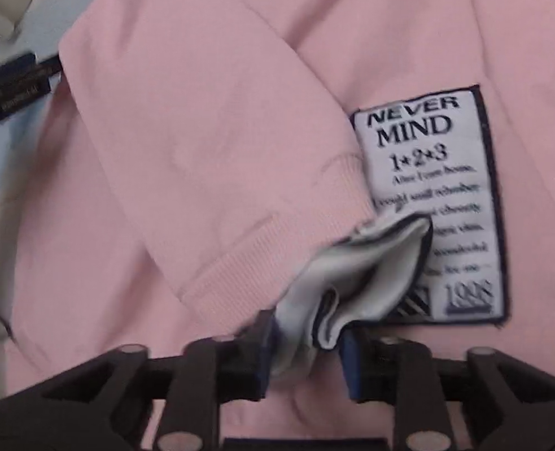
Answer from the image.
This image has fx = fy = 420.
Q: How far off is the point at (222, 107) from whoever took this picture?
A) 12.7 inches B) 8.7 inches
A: B
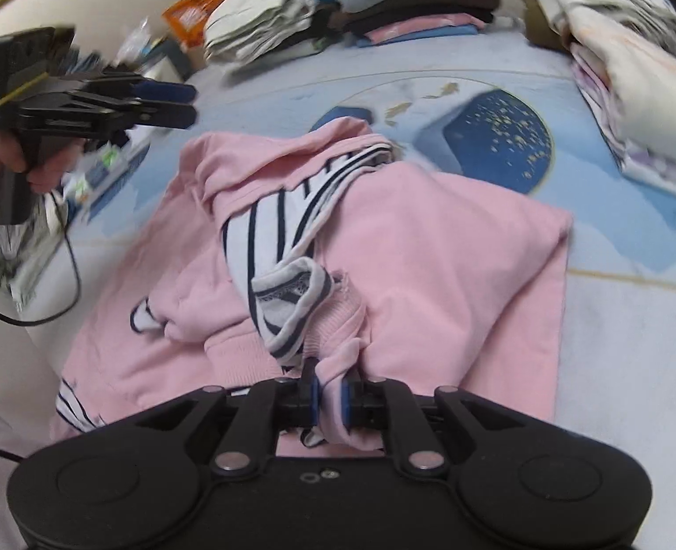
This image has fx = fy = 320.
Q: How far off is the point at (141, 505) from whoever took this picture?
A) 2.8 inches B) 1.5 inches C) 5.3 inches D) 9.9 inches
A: B
